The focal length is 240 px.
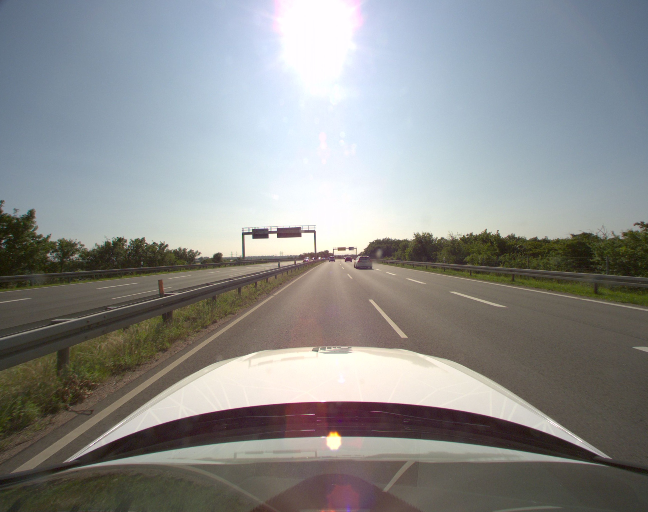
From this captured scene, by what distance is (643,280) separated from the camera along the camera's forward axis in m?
7.49

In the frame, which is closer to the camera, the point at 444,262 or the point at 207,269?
the point at 444,262

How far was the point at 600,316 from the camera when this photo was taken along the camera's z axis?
5907 millimetres

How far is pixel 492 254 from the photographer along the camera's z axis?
1908 cm

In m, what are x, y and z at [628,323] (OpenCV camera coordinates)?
(6.59, 1.48, 5.33)

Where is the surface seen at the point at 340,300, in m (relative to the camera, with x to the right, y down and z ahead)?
(0.41, 1.57, 8.30)

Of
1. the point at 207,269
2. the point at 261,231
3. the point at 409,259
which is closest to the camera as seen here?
the point at 207,269

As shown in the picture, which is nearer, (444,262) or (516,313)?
(516,313)

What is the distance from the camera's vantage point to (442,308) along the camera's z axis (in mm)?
6933

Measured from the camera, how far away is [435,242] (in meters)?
32.4

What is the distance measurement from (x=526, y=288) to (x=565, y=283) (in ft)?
8.69

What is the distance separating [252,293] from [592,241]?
16.8 meters

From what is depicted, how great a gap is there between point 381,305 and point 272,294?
4.64 m

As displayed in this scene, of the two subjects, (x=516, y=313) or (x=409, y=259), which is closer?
(x=516, y=313)

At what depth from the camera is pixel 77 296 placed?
436 inches

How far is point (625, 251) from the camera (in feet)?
30.6

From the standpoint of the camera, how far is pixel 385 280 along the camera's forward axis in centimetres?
1511

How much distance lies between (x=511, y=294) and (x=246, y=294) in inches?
402

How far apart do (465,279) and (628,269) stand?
6.71 metres

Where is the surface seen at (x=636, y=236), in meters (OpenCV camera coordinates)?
(12.39, -0.72, 9.76)

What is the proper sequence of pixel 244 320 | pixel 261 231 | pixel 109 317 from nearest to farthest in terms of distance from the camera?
pixel 109 317 < pixel 244 320 < pixel 261 231

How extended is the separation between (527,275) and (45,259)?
110ft

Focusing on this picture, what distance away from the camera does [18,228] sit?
1668 centimetres
